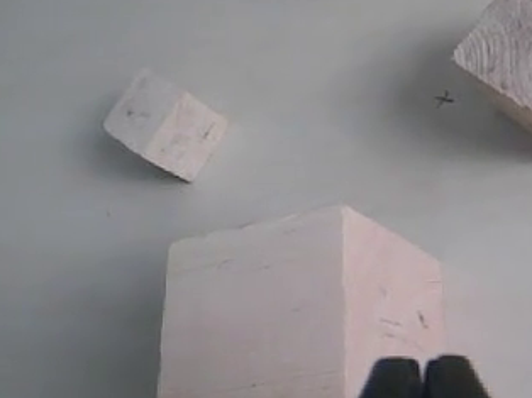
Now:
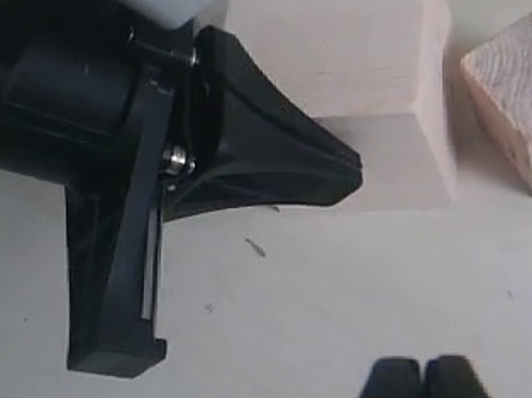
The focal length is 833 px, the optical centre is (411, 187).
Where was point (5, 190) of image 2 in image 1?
[91, 319]
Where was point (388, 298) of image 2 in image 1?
[461, 307]
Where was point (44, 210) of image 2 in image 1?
[130, 327]
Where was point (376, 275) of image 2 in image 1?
[443, 288]
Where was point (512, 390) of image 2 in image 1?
out of view
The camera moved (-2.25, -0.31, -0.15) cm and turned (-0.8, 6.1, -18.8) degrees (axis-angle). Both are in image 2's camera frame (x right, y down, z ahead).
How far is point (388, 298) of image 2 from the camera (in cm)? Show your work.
Same point in image 1: (461, 307)
Lens distortion: small
With the camera's turn undone = (461, 307) rotated by (0.8, -6.1, 18.8) degrees = (334, 291)
Disparity in x = 334 - 388 = -54 px
Pixels from centre = 334 - 411 = -77 px
Depth = (focal length · move right - pixels from centre · move ahead) / disparity = (833 · (-2.25) - (-77) · (-0.15)) / (-54) = (-1874.25 - 11.55) / (-54) = -1885.8 / (-54) = 34.9 cm
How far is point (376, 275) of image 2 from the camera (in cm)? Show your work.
Same point in image 1: (443, 288)
Lens distortion: small
With the camera's turn undone = (443, 288) rotated by (0.8, -6.1, 18.8) degrees = (323, 267)
Disparity in x = 323 - 376 = -53 px
Pixels from centre = 323 - 411 = -88 px
Depth = (focal length · move right - pixels from centre · move ahead) / disparity = (833 · (-2.25) - (-88) · (-0.15)) / (-53) = (-1874.25 - 13.2) / (-53) = -1887.45 / (-53) = 35.6 cm
